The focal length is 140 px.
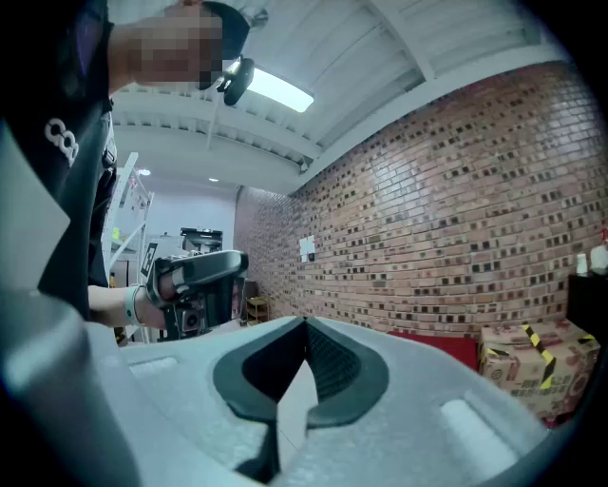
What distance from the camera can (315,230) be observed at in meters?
1.734

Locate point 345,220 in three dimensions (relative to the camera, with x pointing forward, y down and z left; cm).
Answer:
(138.9, -23.5, -41.1)

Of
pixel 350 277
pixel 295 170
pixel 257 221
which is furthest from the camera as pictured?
pixel 257 221

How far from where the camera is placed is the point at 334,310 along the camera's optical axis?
4.589ft

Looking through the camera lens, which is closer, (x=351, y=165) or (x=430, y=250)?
(x=430, y=250)

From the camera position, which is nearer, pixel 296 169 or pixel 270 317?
pixel 296 169

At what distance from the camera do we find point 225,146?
1505 millimetres

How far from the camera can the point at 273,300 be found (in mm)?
2541

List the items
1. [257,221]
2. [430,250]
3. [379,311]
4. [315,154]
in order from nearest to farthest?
[430,250], [379,311], [315,154], [257,221]

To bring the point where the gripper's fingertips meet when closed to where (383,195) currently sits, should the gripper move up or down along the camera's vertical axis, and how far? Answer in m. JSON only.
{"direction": "up", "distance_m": 0.456}

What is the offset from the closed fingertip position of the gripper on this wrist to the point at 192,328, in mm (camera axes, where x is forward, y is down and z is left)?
(46, 66, 149)

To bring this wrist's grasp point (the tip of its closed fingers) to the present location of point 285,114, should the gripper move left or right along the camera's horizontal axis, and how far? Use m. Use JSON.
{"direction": "left", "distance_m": 0.209}

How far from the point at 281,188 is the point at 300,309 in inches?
71.94

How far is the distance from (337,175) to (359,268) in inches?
40.67

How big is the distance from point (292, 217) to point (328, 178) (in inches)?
33.20

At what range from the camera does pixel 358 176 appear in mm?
1274

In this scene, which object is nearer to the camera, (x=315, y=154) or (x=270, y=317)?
(x=315, y=154)

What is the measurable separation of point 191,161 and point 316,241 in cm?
186.0

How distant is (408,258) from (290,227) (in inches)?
66.19

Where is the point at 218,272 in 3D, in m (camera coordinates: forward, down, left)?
(0.151, 0.033, 0.099)

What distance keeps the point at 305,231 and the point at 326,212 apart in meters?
0.422

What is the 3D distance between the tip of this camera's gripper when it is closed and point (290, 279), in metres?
2.075

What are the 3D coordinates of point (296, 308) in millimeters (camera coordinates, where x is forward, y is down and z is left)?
(1926, 921, 104)

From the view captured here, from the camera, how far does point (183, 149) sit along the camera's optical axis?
1210 mm

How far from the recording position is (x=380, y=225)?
1.089 metres

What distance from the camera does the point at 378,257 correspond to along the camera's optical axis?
108.9 cm

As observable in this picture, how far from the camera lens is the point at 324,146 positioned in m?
1.820
